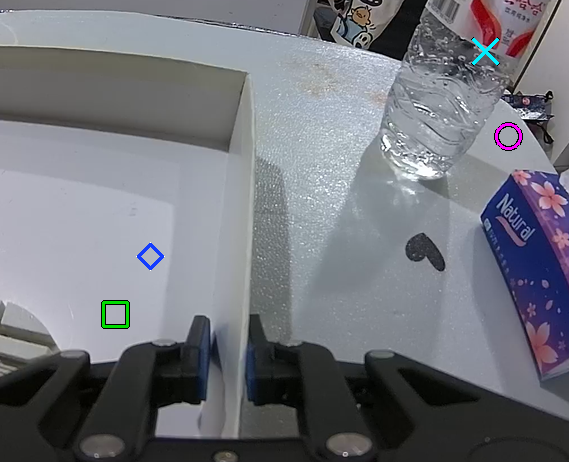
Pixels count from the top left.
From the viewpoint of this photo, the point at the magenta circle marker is 15 inches away.
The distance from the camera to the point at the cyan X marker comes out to 8 inches.
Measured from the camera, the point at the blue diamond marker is 7 inches away.
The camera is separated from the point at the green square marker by 7 inches.
